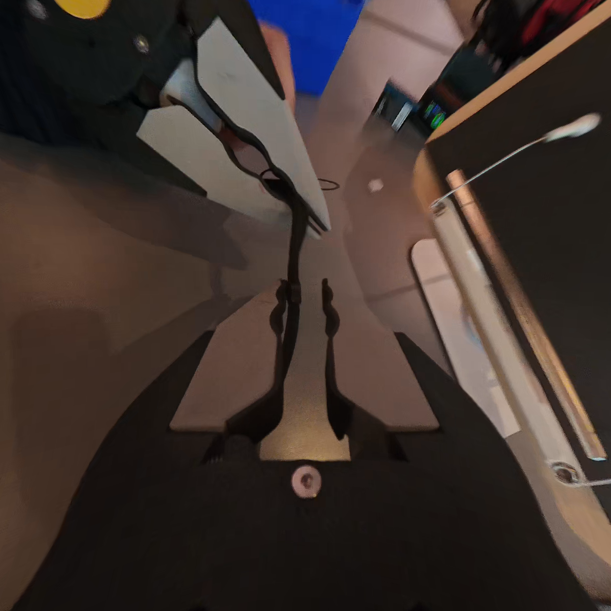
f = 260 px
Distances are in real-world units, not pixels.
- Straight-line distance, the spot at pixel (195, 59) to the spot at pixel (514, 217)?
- 8.5 inches or so.
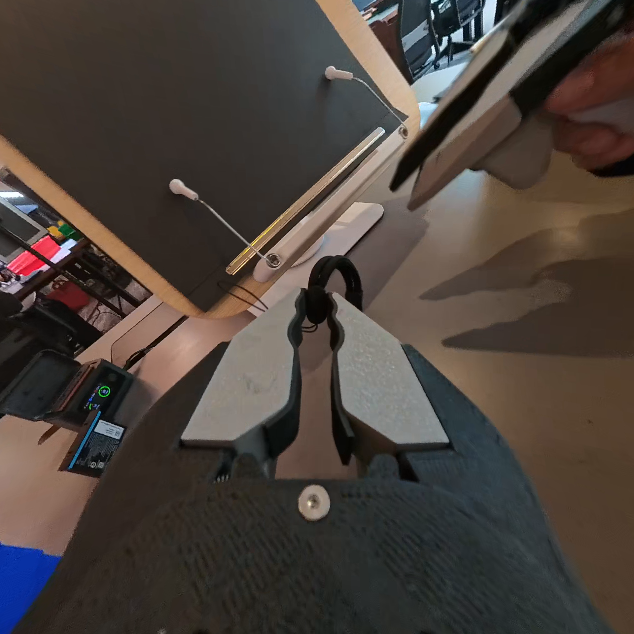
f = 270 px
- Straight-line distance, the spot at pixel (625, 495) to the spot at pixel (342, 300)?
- 6.2 inches or so.
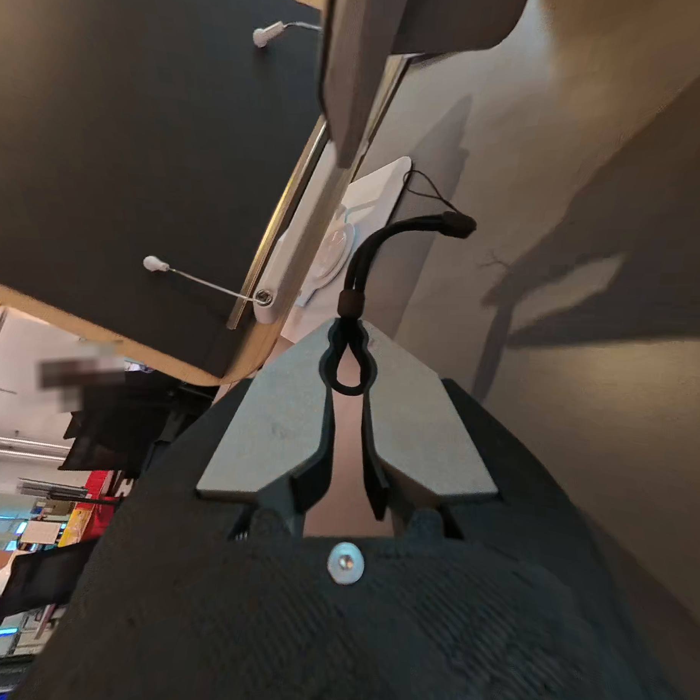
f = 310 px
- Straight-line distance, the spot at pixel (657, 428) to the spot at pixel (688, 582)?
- 1.7 inches or so.
